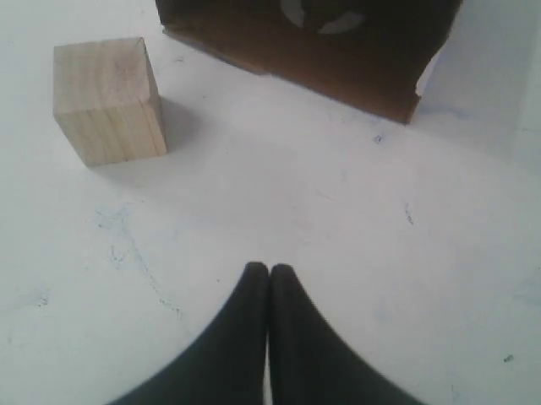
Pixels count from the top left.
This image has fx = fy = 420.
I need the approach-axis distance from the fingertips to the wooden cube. 0.166 meters
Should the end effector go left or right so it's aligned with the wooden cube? left
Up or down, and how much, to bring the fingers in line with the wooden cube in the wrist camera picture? 0.029 meters up
